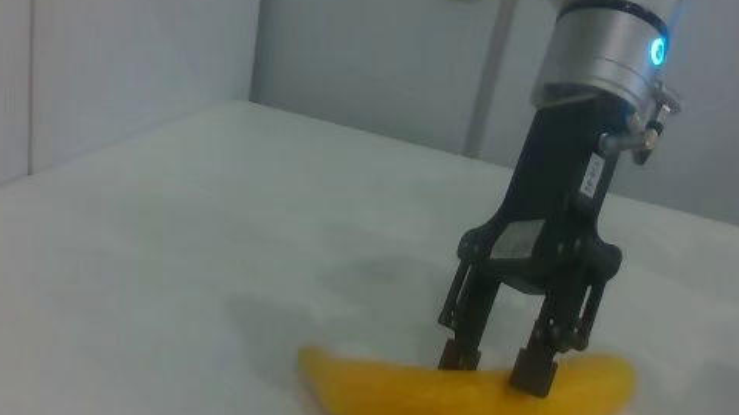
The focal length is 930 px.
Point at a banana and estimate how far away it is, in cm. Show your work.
Pixel: (381, 400)
Edge pixels: (316, 394), (626, 403)
Size in the image = √((626 - 316)² + (403 - 394)²) = 310 px
True size ≈ 16.3 cm
Depth = focal length · true size / size in the image = 930 · 16.3 / 310 = 48.9 cm
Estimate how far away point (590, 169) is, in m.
0.444
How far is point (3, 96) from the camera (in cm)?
63.2
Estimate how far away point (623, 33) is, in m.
0.449
